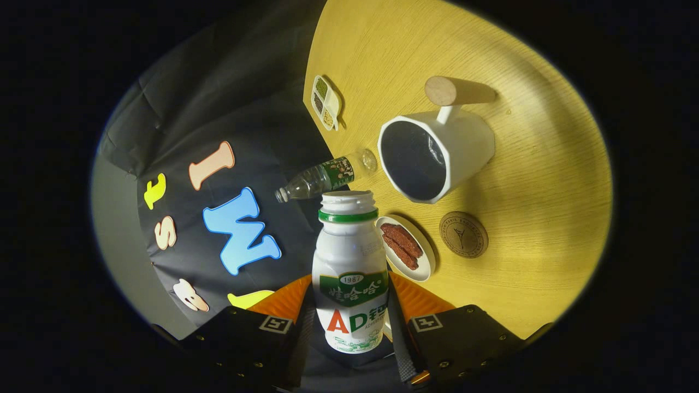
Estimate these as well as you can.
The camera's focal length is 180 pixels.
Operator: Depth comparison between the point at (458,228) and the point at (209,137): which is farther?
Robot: The point at (209,137)
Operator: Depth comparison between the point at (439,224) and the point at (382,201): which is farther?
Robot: The point at (382,201)
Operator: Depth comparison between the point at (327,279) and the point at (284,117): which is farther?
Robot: The point at (284,117)
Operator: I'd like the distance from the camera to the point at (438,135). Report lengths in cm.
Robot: Around 8.6 centimetres
